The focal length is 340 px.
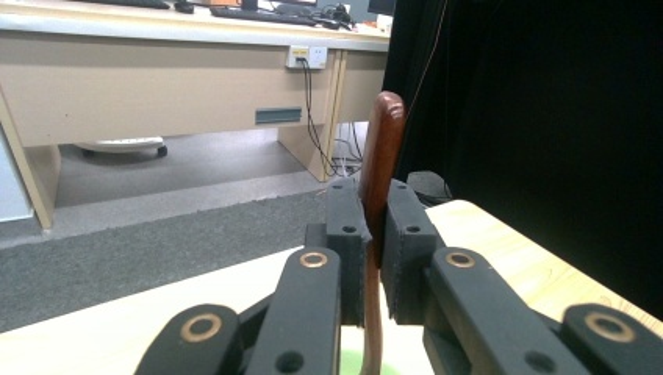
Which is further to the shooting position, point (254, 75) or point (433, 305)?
point (254, 75)

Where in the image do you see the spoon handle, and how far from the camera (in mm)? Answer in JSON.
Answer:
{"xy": [383, 157], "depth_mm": 90}

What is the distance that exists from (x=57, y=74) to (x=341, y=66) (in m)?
1.019

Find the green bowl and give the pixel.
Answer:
(352,366)

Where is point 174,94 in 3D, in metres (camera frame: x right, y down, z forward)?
(-0.572, -0.336, 1.220)

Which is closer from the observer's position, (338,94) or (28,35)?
(28,35)

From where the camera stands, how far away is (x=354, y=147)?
2.045 metres

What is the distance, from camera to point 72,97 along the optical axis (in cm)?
107.2

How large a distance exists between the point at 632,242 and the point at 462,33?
2.946ft

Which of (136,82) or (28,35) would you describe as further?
(136,82)

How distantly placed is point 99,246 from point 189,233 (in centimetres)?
29.9

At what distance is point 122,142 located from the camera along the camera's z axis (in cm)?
163.2

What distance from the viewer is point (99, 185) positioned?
1.489m

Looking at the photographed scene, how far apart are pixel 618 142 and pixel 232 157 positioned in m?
1.670

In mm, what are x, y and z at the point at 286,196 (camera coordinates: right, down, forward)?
(-219, 42, 1627)

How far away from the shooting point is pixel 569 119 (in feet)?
3.643

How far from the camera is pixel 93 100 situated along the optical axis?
1.104m

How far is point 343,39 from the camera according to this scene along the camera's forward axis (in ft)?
4.694

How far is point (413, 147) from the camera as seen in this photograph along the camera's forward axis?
148.6 cm
